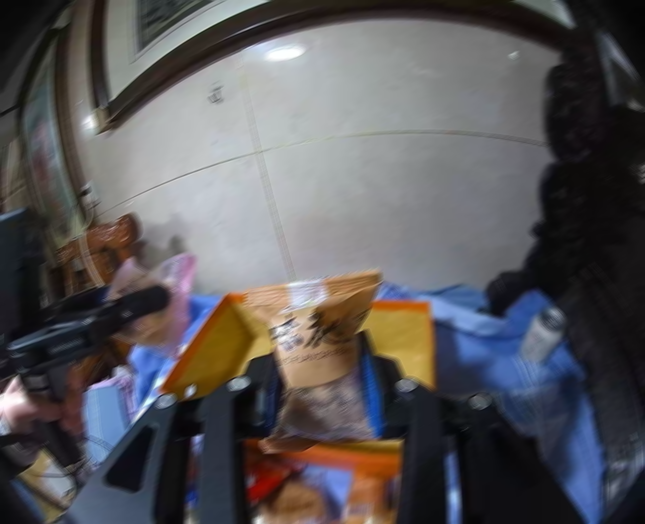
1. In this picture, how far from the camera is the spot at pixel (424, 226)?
0.393 metres.
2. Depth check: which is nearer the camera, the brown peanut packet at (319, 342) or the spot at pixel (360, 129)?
The brown peanut packet at (319, 342) sits closer.
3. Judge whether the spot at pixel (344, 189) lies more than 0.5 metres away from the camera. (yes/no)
no
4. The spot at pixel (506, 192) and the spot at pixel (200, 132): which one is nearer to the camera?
The closer one is the spot at pixel (506, 192).
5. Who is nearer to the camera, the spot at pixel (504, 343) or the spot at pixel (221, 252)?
That would be the spot at pixel (504, 343).
